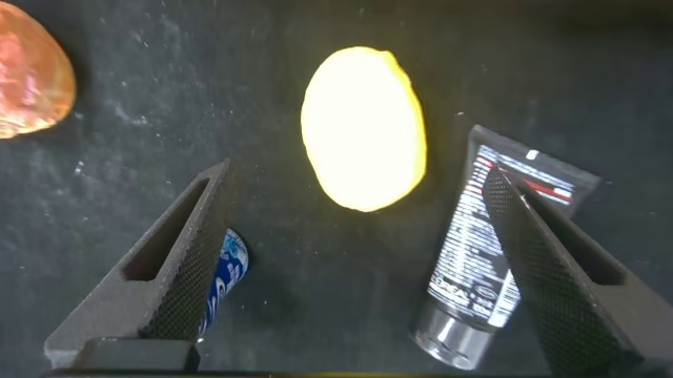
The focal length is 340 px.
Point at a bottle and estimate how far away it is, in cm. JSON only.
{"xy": [226, 273], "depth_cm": 20.7}
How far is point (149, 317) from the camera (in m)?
0.068
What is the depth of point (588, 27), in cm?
17.3
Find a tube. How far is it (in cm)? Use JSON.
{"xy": [494, 261], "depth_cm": 18.3}
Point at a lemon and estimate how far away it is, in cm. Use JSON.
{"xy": [363, 126], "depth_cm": 15.0}
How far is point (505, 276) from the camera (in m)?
0.182
